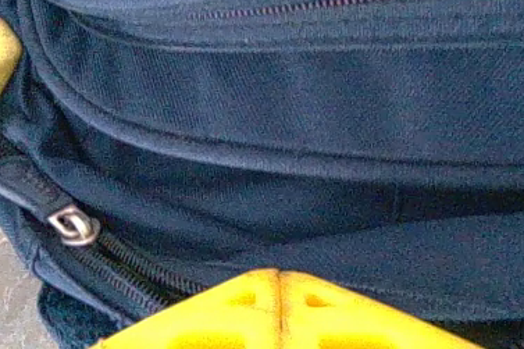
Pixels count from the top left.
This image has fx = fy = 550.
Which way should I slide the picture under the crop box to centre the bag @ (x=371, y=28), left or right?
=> left
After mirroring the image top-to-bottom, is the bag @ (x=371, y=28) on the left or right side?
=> right
